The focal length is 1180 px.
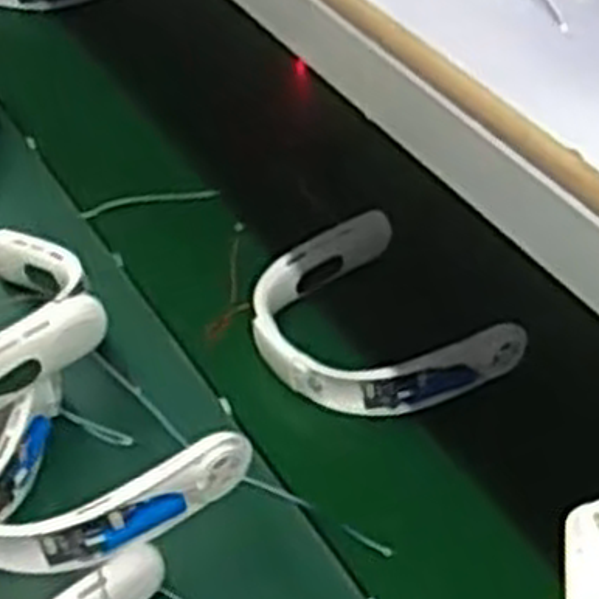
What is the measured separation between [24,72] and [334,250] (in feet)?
2.192

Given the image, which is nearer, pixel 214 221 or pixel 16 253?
pixel 16 253

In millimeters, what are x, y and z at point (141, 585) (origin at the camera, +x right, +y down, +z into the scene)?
(-115, 210, 876)

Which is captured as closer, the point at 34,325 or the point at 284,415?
the point at 34,325

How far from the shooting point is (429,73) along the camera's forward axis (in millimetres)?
549

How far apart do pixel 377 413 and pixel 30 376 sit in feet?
0.991

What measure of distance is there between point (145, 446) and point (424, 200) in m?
0.446

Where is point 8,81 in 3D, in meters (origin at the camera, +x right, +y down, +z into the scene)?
(-0.388, -0.292, 1.652)

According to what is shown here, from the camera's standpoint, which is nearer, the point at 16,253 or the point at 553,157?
the point at 553,157

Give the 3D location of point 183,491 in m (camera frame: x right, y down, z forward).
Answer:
(-0.083, 0.139, 0.867)

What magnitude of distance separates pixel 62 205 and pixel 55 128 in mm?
328

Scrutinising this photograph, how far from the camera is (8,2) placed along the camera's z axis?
1655mm

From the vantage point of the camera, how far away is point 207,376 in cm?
112.4

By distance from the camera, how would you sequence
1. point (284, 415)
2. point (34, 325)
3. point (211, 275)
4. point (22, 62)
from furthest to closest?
point (22, 62) > point (211, 275) > point (284, 415) > point (34, 325)

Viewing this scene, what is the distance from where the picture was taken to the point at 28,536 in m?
0.835

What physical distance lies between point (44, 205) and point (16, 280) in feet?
0.693

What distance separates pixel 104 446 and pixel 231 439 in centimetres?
18.7

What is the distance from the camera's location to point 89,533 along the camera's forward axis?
33.19 inches

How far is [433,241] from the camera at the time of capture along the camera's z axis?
1.280 metres

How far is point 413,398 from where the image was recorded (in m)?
1.049

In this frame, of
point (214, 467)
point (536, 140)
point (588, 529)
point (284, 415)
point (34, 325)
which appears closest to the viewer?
point (588, 529)

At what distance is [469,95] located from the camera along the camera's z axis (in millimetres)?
532

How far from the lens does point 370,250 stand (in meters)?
1.196
